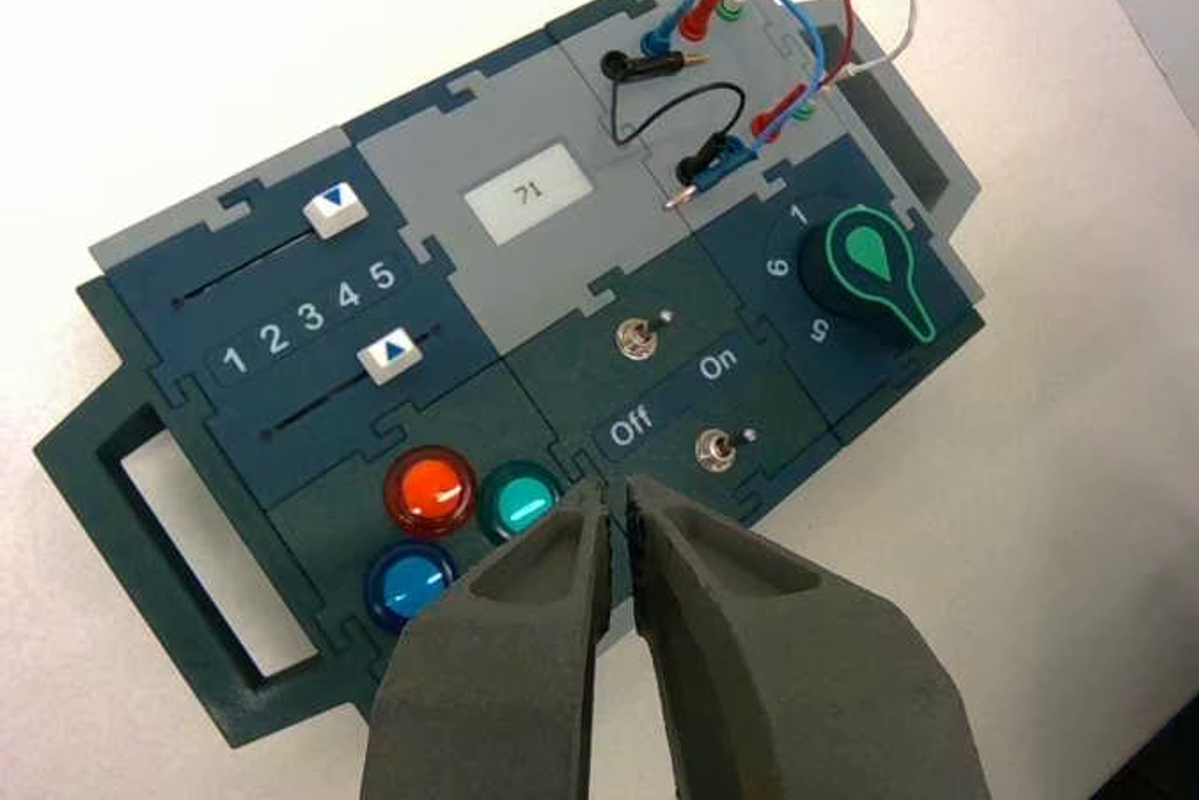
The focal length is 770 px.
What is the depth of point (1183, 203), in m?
0.528
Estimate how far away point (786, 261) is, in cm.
33.4
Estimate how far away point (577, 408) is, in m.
0.296
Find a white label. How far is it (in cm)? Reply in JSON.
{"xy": [543, 183], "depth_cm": 31.4}
